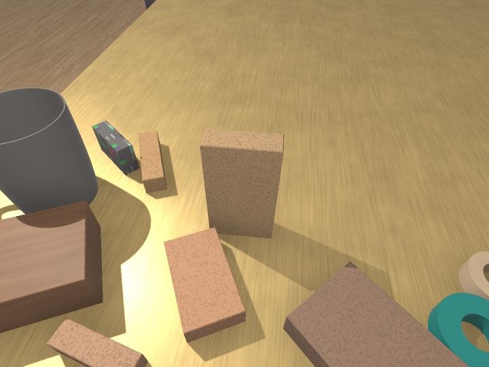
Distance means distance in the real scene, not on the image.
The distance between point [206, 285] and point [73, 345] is 11.6cm.
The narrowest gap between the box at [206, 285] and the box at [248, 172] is 0.8cm.
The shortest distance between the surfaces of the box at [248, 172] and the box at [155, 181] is 7.5cm.
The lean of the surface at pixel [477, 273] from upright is 90°.
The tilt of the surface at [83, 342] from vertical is 90°.
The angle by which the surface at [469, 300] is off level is 0°.
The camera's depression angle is 47°.
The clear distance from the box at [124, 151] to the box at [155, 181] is 0.6cm.
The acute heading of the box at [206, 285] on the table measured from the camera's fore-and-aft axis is 21°.
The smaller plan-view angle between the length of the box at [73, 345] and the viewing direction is 70°.
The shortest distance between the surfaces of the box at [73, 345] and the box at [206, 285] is 3.4cm.
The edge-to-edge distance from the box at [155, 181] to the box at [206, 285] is 9.4cm.
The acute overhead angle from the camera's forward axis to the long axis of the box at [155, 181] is 17°.
